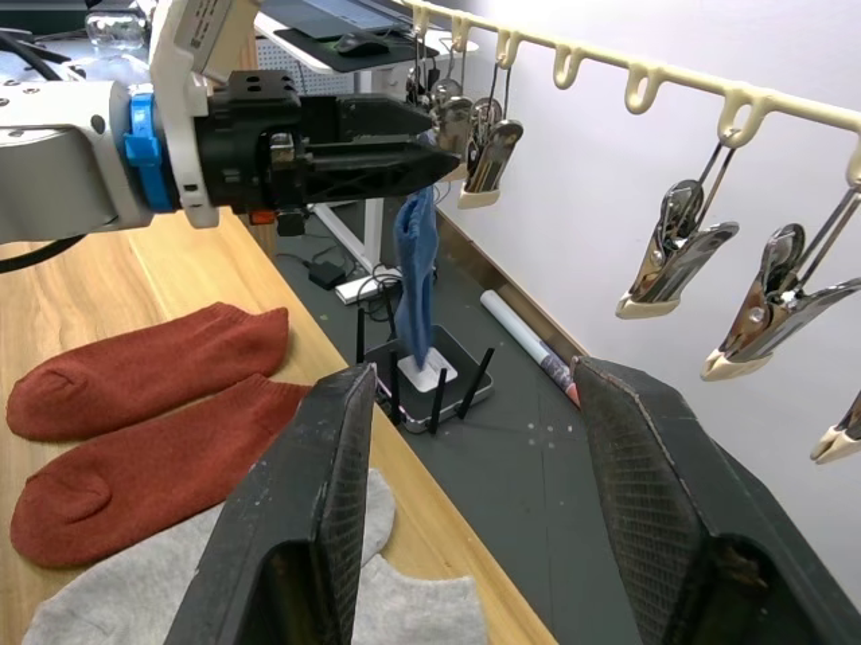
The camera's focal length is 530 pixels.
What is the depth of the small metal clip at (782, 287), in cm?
20.4
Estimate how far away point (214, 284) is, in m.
0.480
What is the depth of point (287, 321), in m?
0.424
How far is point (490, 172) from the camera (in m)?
0.279
